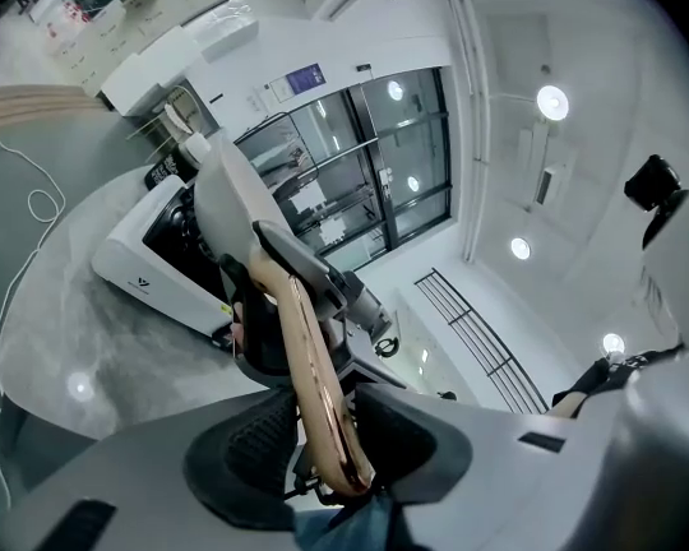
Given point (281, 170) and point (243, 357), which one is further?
point (281, 170)

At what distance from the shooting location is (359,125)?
2.581 metres

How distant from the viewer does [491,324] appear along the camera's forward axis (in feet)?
12.630

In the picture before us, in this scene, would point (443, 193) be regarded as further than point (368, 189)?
Yes

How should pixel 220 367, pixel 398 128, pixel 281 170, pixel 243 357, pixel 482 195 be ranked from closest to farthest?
pixel 243 357, pixel 220 367, pixel 281 170, pixel 398 128, pixel 482 195

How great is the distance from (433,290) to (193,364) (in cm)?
531.7

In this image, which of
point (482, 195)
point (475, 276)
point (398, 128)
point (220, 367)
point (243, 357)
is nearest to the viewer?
point (243, 357)

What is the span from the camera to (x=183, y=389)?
0.549 feet

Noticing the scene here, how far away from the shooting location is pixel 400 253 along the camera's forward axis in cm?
439.1

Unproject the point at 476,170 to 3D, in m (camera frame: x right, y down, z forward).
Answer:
(2.717, -2.175, 3.382)

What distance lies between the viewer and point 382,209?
373.8cm

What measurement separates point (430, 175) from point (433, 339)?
3.656m

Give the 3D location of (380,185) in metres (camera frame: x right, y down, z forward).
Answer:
(0.662, -1.608, 3.315)

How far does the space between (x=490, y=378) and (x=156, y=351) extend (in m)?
4.939

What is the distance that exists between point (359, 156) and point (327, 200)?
2.949ft

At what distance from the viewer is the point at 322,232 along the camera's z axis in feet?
11.636

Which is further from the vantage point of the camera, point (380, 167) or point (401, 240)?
point (401, 240)

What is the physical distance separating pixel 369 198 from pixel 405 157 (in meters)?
1.032

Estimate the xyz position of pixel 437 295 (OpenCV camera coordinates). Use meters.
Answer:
(2.381, 0.480, 4.748)

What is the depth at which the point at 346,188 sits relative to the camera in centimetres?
317.9

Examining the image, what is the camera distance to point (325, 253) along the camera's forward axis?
380.3 cm

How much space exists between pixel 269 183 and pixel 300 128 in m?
0.951

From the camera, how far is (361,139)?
8.989ft
